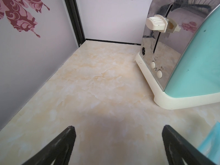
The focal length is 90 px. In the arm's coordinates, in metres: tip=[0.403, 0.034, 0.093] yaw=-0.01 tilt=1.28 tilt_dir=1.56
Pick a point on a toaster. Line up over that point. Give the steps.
Toaster: pixel (213, 57)
Going straight down, the gripper lands at: (117, 151)
Error right in the image ~ 0.122 m
Error up in the image ~ 0.069 m
Image right, in the arm's axes = (cos(yaw), sin(yaw)) = (cos(-0.01), sin(-0.01)) = (1.000, -0.010)
Image up, in the arm's axes = (-sin(yaw), cos(yaw)) = (0.010, 1.000)
Move = error right * image right + error up * image up = 0.122 * (1.000, -0.010) + 0.069 * (0.010, 1.000) = (0.123, 0.068) m
New position = tip + move = (0.403, 0.034) + (0.123, 0.068) = (0.526, 0.102) m
Length of the move = sqrt(0.123**2 + 0.068**2) = 0.141 m
Lined up to begin with (within 0.02 m)? 0.141 >= 0.02, so no
